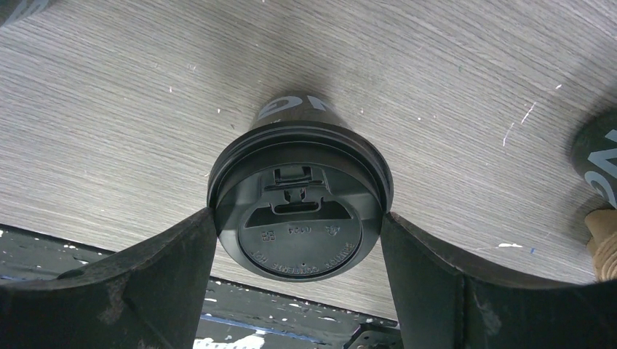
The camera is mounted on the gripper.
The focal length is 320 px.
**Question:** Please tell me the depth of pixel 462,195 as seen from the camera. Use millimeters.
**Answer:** 281 millimeters

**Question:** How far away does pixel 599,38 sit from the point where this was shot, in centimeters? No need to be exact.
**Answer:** 21 centimeters

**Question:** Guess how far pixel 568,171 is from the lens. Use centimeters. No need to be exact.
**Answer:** 27 centimeters

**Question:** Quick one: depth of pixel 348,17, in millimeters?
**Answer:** 198 millimeters

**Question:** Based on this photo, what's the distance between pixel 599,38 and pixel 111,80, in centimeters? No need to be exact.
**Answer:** 33 centimeters

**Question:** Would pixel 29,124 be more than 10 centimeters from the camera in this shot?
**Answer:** yes

